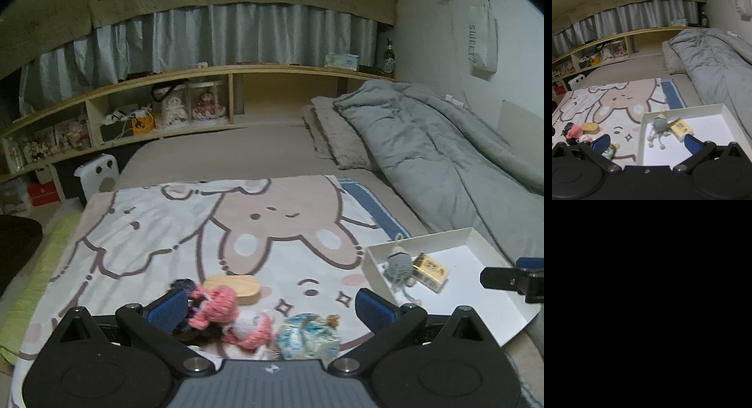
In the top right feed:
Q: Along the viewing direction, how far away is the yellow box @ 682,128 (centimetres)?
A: Roughly 34.9 centimetres.
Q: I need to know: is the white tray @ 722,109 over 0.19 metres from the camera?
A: yes
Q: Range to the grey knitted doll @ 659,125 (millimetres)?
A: 358 millimetres or so.
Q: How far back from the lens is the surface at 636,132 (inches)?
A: 15.9 inches from the camera.
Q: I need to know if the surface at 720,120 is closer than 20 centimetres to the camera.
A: no
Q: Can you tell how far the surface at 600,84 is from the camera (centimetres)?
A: Roughly 79.1 centimetres from the viewpoint.
